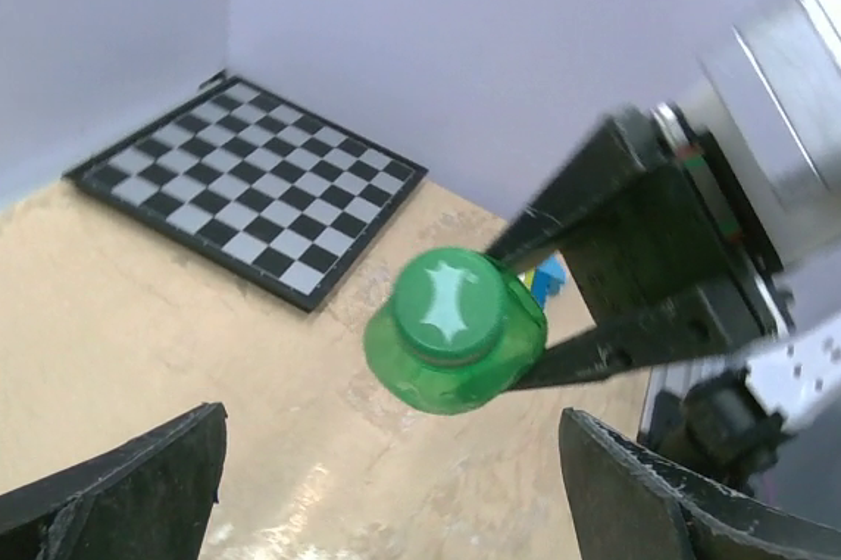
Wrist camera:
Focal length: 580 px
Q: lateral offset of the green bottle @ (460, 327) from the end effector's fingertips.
For the green bottle @ (460, 327): 1.8 cm right.
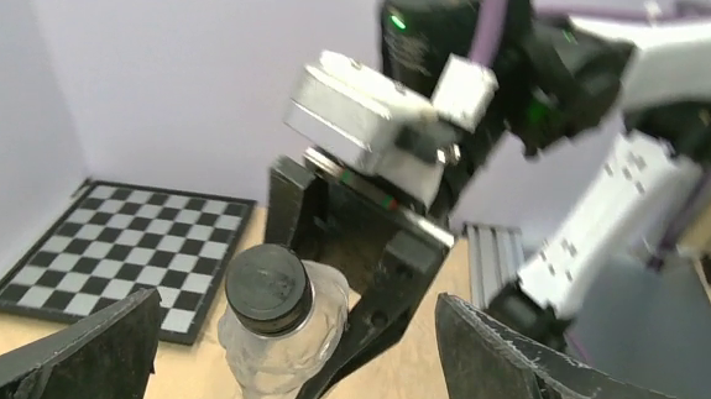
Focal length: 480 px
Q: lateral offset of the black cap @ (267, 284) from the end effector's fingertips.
For the black cap @ (267, 284): 1.1 cm left.
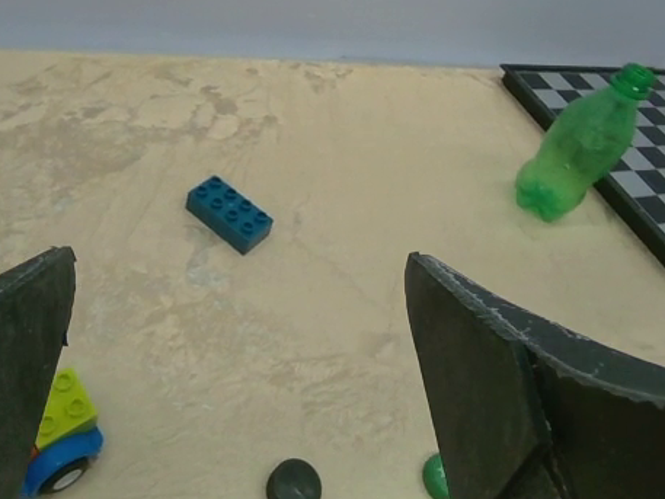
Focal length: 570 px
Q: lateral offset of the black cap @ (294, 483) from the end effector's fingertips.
For the black cap @ (294, 483): 2.2 cm right.
